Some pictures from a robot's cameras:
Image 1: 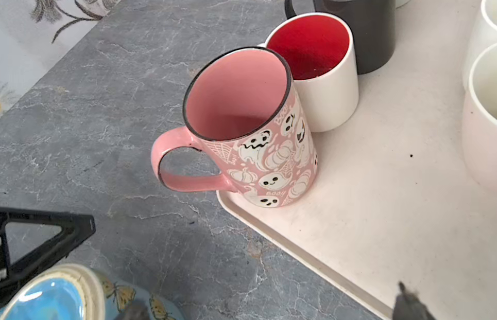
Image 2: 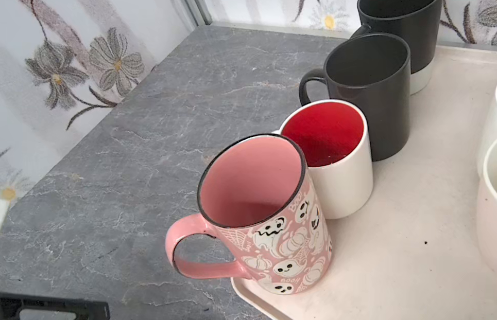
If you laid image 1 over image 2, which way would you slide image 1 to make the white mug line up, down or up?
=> down
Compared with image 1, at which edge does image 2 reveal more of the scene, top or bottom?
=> top
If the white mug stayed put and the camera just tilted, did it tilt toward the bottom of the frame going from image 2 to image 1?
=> yes
